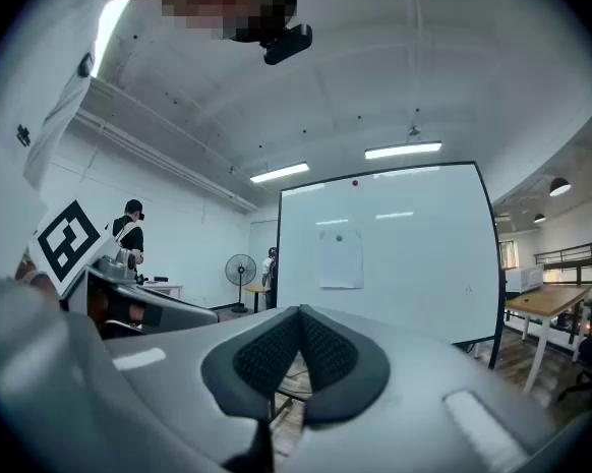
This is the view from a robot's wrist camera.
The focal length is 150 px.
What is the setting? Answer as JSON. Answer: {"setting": "indoor workspace with white walls and ceiling lights"}
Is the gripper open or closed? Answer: Closed or nearly closed, fingertips together
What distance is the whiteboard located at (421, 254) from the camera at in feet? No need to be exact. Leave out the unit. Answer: 2
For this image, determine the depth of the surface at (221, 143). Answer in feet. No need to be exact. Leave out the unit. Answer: 9
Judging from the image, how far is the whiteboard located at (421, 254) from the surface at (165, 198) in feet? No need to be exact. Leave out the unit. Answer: 12
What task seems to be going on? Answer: The gripper seems to be facing a whiteboard, perhaps to handle the paper or magnets on it.
